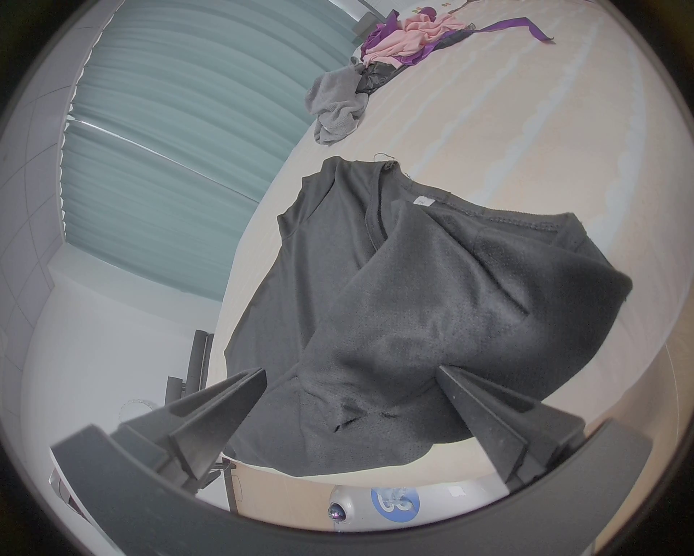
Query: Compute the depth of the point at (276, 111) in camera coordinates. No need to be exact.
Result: around 107 cm
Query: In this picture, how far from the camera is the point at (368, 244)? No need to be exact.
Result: around 16 cm
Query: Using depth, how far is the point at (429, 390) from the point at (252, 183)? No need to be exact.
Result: around 181 cm
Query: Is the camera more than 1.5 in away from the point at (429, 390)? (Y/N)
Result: Y
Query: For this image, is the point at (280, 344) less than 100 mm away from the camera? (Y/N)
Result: N
